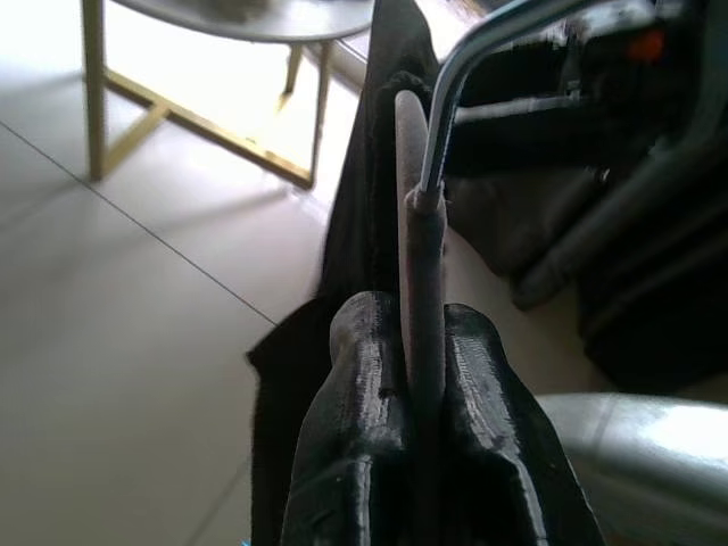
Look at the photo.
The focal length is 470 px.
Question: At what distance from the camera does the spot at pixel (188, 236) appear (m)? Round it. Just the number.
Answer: 0.91

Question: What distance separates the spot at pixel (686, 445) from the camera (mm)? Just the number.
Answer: 267

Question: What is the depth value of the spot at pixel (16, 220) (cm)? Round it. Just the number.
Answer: 84

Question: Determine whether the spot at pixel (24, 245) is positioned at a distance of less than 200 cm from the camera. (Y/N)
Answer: Y

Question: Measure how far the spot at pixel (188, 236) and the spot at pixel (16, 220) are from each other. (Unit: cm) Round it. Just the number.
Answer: 30

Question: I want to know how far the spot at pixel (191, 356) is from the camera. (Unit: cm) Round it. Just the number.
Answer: 83

